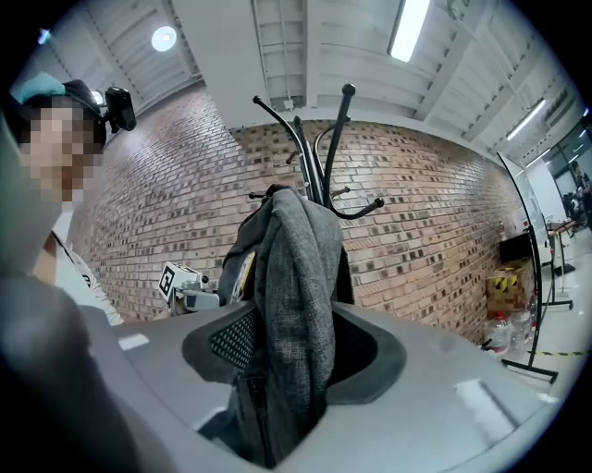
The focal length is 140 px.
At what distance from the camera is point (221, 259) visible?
0.704 metres

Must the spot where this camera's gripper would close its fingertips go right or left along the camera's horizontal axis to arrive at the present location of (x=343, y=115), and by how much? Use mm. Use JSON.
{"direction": "right", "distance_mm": 83}

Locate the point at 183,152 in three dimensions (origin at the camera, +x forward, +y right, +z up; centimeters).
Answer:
(95.3, -102.5, 74.8)

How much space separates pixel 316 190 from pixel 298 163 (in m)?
0.687

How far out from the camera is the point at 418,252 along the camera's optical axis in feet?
2.239

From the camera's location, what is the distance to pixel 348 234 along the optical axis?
71.9 cm

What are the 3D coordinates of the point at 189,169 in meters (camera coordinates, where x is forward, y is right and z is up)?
(0.889, -0.852, 0.522)

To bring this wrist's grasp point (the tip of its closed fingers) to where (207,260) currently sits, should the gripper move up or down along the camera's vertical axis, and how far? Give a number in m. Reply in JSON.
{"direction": "down", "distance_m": 0.093}

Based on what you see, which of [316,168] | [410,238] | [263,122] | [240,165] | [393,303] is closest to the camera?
[316,168]

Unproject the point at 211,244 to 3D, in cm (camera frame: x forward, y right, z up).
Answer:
(72.7, -48.7, -5.3)

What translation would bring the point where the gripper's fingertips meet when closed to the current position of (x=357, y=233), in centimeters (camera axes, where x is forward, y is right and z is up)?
(61.4, 33.7, 6.3)

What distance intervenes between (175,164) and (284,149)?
0.975m

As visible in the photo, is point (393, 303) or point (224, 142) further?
point (224, 142)

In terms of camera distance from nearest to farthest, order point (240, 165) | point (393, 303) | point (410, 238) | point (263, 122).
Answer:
1. point (393, 303)
2. point (410, 238)
3. point (240, 165)
4. point (263, 122)

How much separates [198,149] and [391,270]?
1.682m

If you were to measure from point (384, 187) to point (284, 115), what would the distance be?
3.471 feet

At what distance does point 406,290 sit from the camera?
2.072 ft

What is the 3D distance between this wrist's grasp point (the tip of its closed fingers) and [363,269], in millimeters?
675

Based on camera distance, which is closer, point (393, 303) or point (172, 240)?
point (393, 303)

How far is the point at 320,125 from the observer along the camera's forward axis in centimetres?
97.5

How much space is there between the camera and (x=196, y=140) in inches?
38.90

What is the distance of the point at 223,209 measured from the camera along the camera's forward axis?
2.572ft

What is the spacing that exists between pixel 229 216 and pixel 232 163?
0.426 m

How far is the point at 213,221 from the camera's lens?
0.764m

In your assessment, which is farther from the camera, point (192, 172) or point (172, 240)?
point (192, 172)

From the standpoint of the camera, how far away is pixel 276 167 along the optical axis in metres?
0.855

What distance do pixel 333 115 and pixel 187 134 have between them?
1464 millimetres
